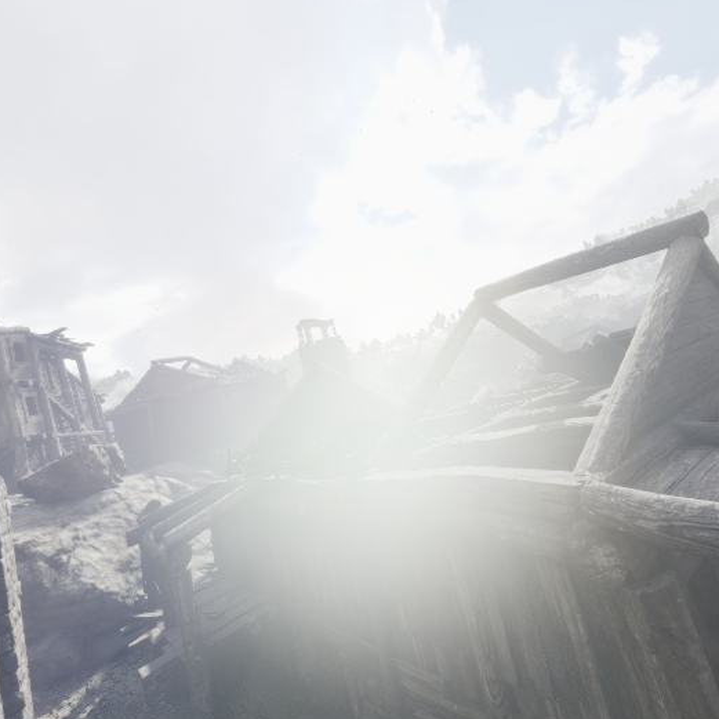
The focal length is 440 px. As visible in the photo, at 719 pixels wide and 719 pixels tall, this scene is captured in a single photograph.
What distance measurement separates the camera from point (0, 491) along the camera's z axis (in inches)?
411

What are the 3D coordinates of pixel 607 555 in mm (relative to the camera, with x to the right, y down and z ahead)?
(2318, 1819, 4031)

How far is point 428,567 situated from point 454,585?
1.67 ft

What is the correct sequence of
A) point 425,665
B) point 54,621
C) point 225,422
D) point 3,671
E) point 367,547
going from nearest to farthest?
point 425,665 < point 367,547 < point 3,671 < point 54,621 < point 225,422

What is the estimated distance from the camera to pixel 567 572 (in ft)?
14.9

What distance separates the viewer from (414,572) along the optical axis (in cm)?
681

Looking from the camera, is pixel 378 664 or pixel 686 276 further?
pixel 378 664

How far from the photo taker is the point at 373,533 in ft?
25.4

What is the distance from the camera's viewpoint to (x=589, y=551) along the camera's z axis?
418 cm

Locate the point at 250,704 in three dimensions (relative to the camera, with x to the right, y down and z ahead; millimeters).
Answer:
(-2389, 7729, 10507)

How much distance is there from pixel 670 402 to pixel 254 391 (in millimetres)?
41244

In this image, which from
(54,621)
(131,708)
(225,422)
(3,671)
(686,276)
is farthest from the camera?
(225,422)

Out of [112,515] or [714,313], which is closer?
[714,313]

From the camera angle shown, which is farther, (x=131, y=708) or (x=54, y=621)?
(x=54, y=621)

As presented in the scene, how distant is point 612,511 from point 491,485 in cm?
152

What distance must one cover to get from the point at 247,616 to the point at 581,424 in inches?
373

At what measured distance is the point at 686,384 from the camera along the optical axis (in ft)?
19.9

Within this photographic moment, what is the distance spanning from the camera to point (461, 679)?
6306mm

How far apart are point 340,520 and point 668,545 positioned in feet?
19.1

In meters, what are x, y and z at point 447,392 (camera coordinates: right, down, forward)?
(6.49, 2.39, 31.67)

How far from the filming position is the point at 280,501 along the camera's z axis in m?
10.7

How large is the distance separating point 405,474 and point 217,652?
31.6ft

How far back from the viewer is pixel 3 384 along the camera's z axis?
2222cm
